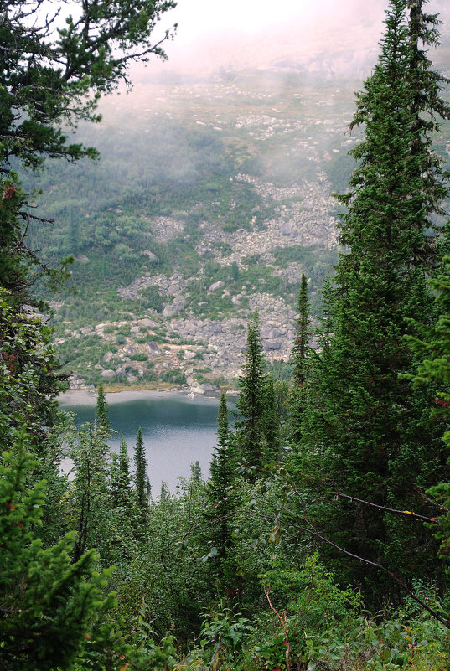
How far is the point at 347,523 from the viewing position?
842 cm

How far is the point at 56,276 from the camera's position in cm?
900

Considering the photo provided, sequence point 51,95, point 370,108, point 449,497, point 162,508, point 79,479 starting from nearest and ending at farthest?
1. point 449,497
2. point 51,95
3. point 370,108
4. point 79,479
5. point 162,508

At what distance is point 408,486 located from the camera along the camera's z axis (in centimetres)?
727

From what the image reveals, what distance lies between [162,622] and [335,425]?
6.27m

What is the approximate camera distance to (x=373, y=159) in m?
10.4

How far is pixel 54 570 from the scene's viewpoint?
6.77 feet

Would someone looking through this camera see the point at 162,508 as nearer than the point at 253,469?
No

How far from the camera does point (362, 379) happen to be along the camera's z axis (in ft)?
26.7

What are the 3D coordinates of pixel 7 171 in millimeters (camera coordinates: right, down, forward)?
(-4453, -3357, 8438)

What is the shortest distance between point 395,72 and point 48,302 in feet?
32.6

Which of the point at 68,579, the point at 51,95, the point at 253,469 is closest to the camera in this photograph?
the point at 68,579

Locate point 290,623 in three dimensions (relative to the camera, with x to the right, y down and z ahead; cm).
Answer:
(63, 280, 400)

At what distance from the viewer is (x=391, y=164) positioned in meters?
8.78

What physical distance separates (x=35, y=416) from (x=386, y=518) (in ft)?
22.3

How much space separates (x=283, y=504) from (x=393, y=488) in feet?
14.6

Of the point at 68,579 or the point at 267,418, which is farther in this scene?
the point at 267,418

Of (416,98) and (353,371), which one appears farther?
(416,98)

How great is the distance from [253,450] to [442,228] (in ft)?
59.5

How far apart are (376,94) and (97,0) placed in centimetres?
616

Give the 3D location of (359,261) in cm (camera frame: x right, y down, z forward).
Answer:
(342, -188, 1052)

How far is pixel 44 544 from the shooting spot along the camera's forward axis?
35.0ft

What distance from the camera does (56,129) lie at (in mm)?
8547
